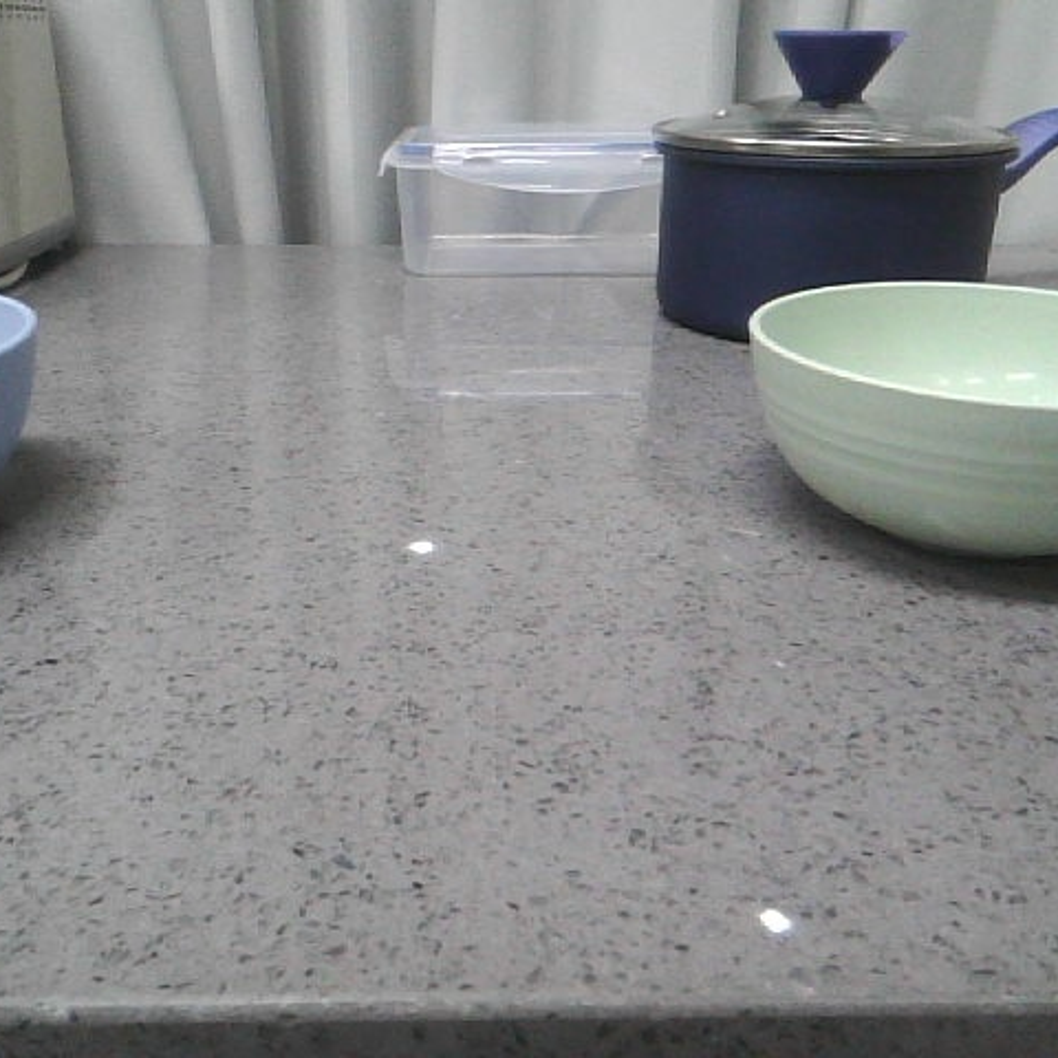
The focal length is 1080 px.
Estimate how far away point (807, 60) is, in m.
0.505
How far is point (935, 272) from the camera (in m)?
0.488
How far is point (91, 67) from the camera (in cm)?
69.9
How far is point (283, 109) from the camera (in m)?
0.826
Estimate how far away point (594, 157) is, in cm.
61.7
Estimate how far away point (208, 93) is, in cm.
78.0
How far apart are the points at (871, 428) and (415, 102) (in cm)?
64.1
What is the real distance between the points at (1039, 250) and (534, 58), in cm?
38.7
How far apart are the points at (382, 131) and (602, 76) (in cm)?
15.8
